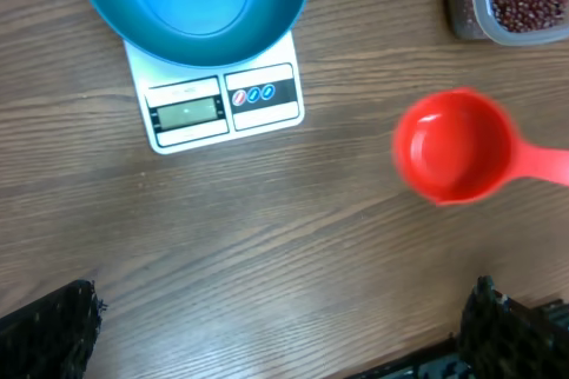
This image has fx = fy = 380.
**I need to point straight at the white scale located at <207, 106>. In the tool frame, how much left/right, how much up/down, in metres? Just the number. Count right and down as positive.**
[-0.073, +0.034]

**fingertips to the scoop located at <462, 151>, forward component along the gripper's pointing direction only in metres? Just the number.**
0.132

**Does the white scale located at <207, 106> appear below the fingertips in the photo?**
no

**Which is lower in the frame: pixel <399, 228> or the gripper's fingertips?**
the gripper's fingertips

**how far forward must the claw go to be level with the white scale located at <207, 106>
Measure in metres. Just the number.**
0.277

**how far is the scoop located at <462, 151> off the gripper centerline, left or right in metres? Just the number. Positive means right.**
+0.102

